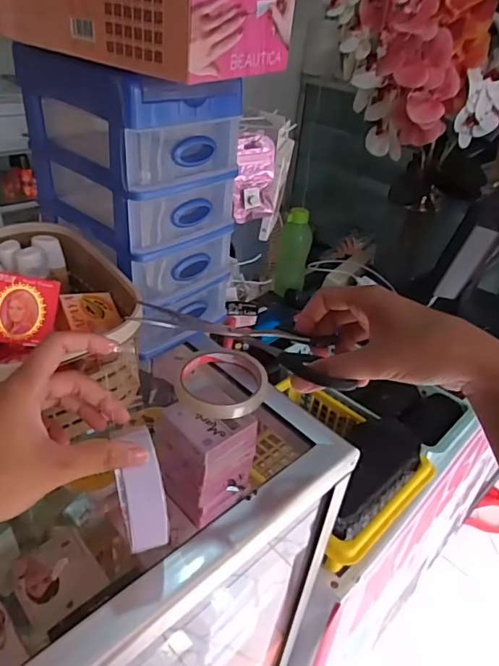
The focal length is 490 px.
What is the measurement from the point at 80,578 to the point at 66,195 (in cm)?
39.3

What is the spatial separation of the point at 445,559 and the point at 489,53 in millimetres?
1331

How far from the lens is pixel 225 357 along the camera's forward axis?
516mm

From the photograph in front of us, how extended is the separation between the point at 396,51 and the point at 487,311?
1.664ft

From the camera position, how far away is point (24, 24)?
393mm

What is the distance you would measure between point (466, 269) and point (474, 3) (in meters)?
0.43

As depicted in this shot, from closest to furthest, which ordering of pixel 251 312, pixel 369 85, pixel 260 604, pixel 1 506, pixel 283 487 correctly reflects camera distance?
pixel 1 506 < pixel 283 487 < pixel 260 604 < pixel 251 312 < pixel 369 85

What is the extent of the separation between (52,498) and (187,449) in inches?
7.99

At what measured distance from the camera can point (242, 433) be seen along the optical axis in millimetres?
521

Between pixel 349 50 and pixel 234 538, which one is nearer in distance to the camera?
pixel 234 538

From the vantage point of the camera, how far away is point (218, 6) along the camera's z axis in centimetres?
32.3

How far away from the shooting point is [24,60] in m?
0.43

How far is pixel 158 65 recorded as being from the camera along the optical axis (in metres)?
0.34

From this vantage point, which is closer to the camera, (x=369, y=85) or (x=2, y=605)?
(x=2, y=605)

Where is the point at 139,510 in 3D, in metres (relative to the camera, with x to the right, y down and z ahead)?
(-0.068, 0.110, 0.302)

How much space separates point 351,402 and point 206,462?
1.030 feet

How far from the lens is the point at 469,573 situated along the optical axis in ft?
4.69

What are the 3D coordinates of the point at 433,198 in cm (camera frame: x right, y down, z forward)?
(39.9, -29.1, 105.7)

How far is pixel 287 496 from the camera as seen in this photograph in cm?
39.7

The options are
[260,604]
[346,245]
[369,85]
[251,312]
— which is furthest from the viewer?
[346,245]

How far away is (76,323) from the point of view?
431 millimetres

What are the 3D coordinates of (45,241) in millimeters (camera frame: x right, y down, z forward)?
(-211, -95, 504)

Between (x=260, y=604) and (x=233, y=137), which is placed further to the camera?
(x=260, y=604)
